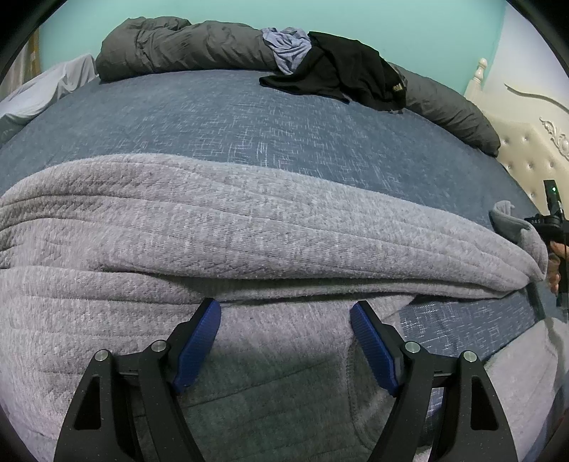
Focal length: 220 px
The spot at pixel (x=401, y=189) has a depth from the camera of 23.7 cm.
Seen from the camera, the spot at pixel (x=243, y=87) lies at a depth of 38.0 cm.
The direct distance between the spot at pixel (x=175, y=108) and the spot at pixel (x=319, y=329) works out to 35.6 cm.
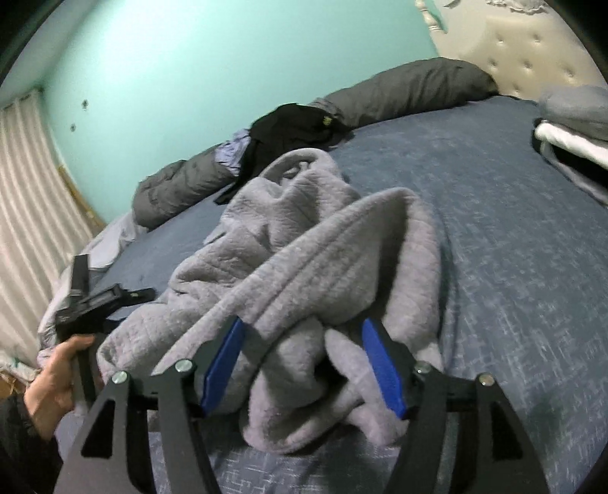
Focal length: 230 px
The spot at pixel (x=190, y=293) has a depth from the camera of 16.7 cm.
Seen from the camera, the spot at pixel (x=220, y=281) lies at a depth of 17.5 cm.
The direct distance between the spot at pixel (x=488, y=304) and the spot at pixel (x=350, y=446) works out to 16.2 cm.
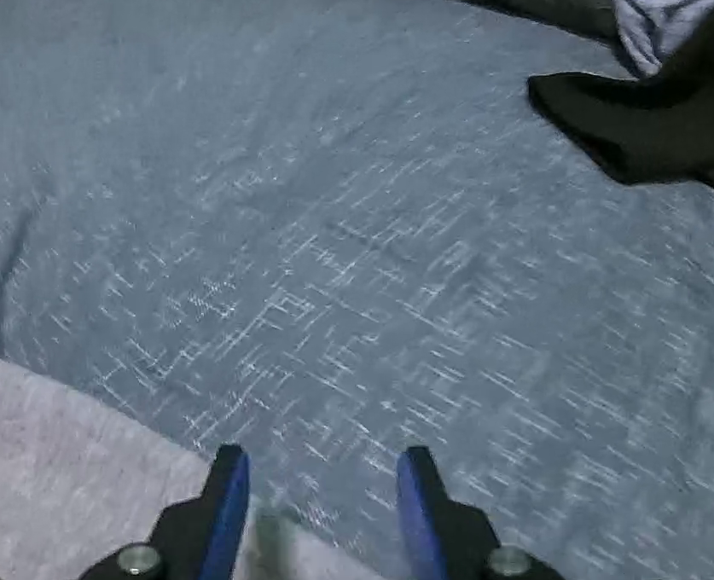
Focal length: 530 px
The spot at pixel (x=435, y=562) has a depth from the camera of 7.7 cm.
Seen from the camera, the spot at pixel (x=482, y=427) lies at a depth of 18.3 cm.
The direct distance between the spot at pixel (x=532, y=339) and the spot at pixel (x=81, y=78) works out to 39.0 cm.
